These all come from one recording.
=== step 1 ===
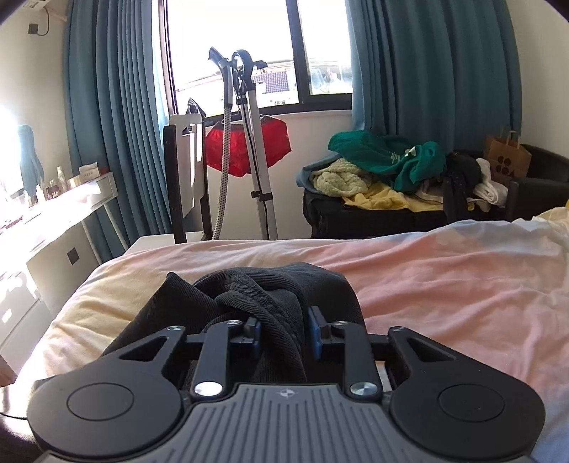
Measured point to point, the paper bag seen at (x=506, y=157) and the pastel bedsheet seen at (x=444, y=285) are 1.45 meters apart.
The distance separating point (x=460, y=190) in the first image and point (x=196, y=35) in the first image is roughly 1.86 meters.
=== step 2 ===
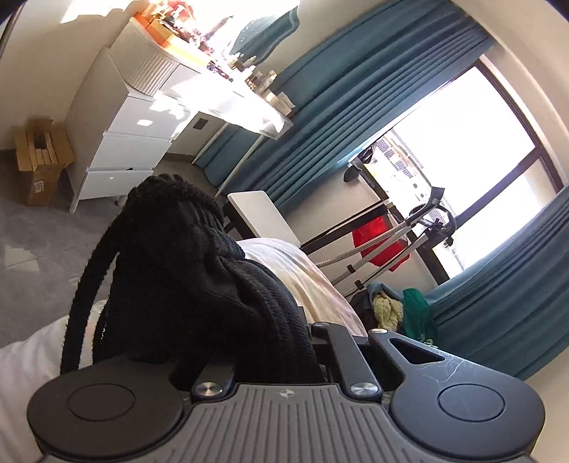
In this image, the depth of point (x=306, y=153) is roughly 1.76 meters.
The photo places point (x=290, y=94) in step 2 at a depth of 1.69 meters.
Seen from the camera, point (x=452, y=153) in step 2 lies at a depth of 1.66 meters.
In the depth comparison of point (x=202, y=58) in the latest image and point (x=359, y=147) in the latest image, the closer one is point (x=202, y=58) in the latest image.
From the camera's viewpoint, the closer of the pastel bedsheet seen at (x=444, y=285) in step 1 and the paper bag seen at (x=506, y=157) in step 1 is the pastel bedsheet.
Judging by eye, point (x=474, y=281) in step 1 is 0.32 meters from the camera.
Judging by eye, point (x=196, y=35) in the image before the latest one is 1.31 meters from the camera.
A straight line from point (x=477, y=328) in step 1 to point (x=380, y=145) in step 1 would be 1.23 meters long.
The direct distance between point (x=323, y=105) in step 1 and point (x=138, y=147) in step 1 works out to 1.17 meters.
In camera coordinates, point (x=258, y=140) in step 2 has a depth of 1.70 meters.
